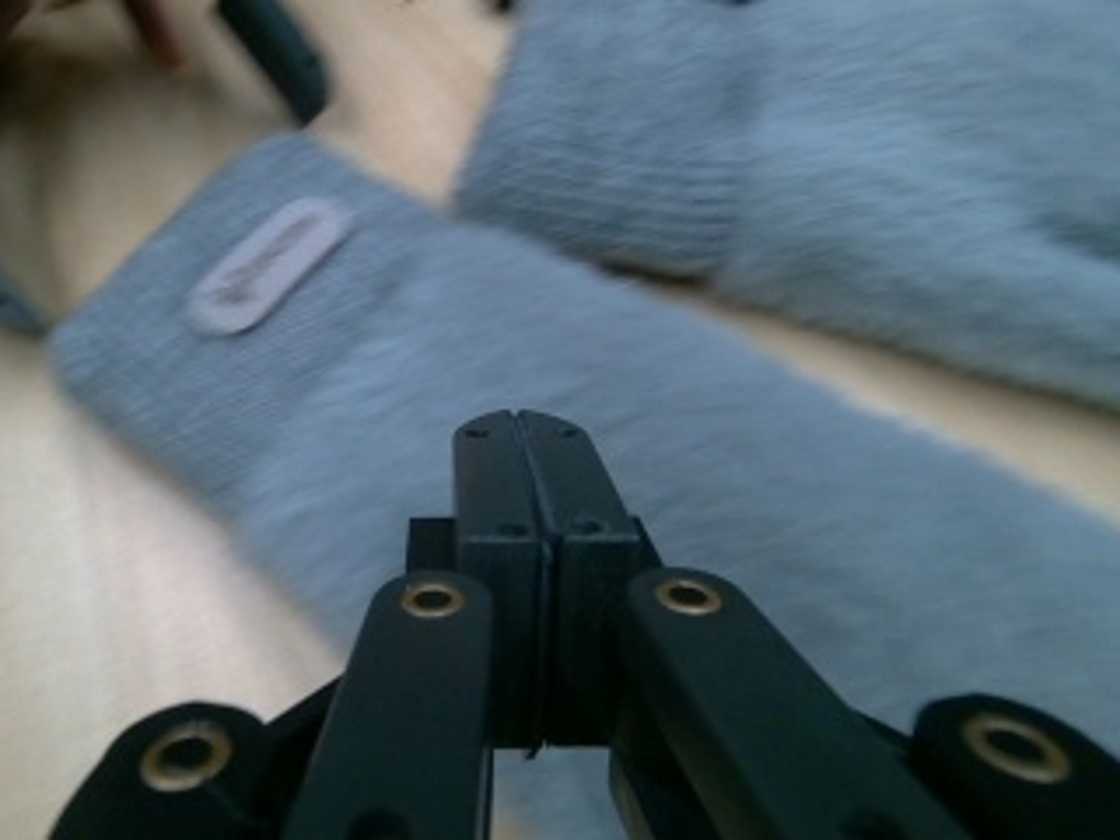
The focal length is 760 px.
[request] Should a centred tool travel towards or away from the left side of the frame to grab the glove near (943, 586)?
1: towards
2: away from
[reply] 2
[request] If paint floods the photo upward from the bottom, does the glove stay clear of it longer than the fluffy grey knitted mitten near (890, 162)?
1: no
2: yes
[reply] 1
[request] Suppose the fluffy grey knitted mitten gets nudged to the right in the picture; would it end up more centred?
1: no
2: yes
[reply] 1
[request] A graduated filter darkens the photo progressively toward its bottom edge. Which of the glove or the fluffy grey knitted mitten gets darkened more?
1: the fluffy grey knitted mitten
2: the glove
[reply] 2
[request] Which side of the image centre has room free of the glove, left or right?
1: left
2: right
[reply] 1
